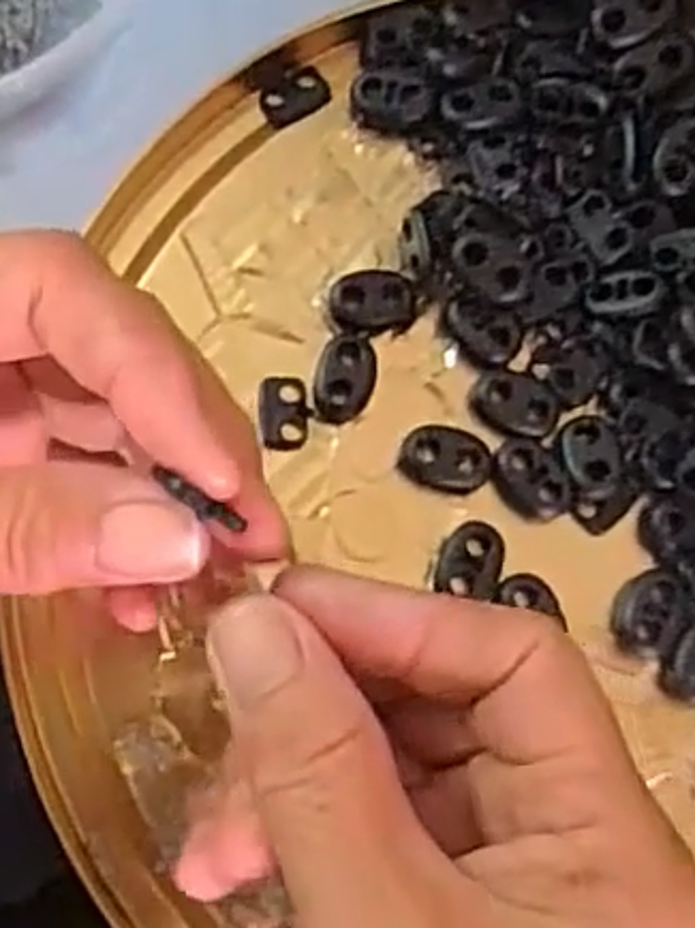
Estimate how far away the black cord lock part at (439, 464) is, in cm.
29.9
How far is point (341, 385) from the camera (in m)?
0.300
